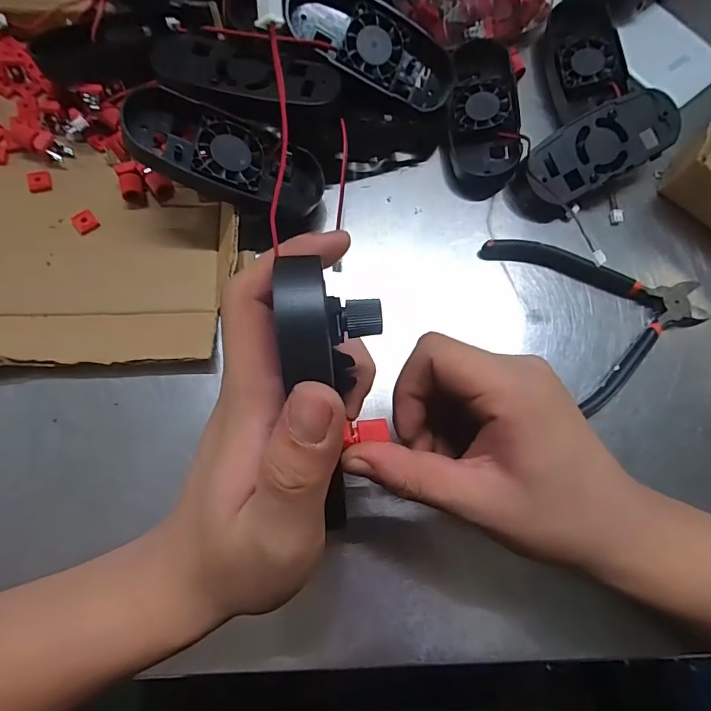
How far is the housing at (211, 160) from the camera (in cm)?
26.1
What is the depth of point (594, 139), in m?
0.281
